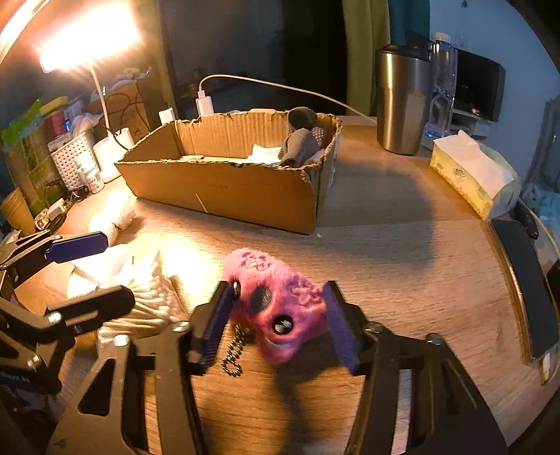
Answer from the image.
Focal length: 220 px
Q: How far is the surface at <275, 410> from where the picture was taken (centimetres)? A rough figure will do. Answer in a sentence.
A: In this image, the depth of the surface at <275, 410> is roughly 9 centimetres.
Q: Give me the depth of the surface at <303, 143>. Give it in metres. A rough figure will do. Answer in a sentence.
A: The surface at <303, 143> lies at roughly 0.16 metres from the camera.
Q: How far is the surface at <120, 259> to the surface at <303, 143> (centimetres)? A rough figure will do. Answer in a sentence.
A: The distance of the surface at <120, 259> from the surface at <303, 143> is about 19 centimetres.
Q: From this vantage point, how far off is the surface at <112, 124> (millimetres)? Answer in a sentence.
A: The camera is separated from the surface at <112, 124> by 332 millimetres.
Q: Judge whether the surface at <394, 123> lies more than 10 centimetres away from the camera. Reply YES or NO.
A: YES
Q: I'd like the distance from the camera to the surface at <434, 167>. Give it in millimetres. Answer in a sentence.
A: The camera is separated from the surface at <434, 167> by 233 millimetres.
